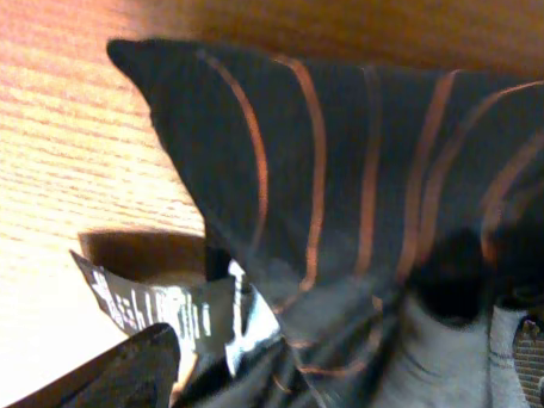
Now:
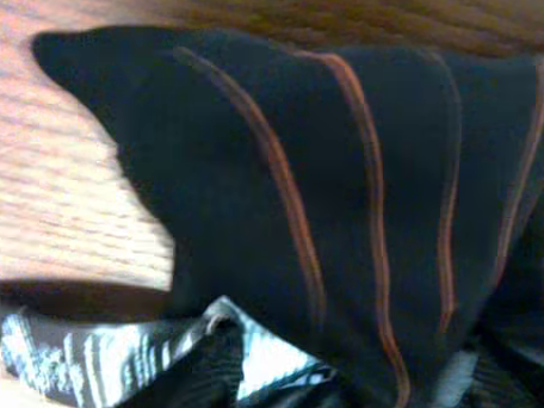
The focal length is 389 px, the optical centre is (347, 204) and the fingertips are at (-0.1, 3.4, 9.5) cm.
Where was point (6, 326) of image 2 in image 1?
[93, 277]
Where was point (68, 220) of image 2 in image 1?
[136, 193]
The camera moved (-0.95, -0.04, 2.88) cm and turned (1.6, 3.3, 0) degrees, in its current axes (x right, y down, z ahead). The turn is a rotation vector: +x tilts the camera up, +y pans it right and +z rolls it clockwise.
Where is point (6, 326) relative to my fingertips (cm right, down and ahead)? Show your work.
Same point in image 1: (93, 277)
Lens distortion: small
Without the rotation = (93, 277) rotated by (-1.6, -3.3, 0) degrees = (58, 292)
Parallax in x = 58 - 6 = 52 px
Pixels from centre = 58 - 347 = -289 px
Depth = (focal length · move right - pixels from centre · move ahead) / parallax = (389 · (-0.95) - (-289) · 2.88) / 52 = (-369.55 - (-832.32)) / 52 = 462.77 / 52 = 8.9 cm
Right of the camera = (x - centre x) · depth / focal length = (6 - 347) · 8.9 / 389 = -7.8 cm
Down from the camera = (y - centre y) · depth / focal length = (326 - 204) · 8.9 / 389 = 2.8 cm
Offset = (right, down, depth) - fingertips = (-7.8, 2.8, 8.9) - (-0.1, 3.4, 9.5) = (-7.7, -0.6, -0.6) cm
Between the fingers? no
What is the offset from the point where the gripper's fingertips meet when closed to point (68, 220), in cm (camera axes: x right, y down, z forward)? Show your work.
Same point in image 1: (136, 193)
Lens distortion: small
Without the rotation = (136, 193) rotated by (-1.6, -3.3, 0) degrees = (106, 204)
Parallax in x = 106 - 68 = 38 px
Pixels from centre = 106 - 347 = -241 px
Depth = (focal length · move right - pixels from centre · move ahead) / parallax = (389 · (-0.95) - (-241) · 2.88) / 38 = (-369.55 - (-694.08)) / 38 = 324.53 / 38 = 8.5 cm
Right of the camera = (x - centre x) · depth / focal length = (68 - 347) · 8.5 / 389 = -6.1 cm
Down from the camera = (y - centre y) · depth / focal length = (220 - 204) · 8.5 / 389 = 0.3 cm
Offset = (right, down, depth) - fingertips = (-6.1, 0.3, 8.5) - (-0.1, 3.4, 9.5) = (-6.0, -3.1, -1.0) cm
Between the fingers? no
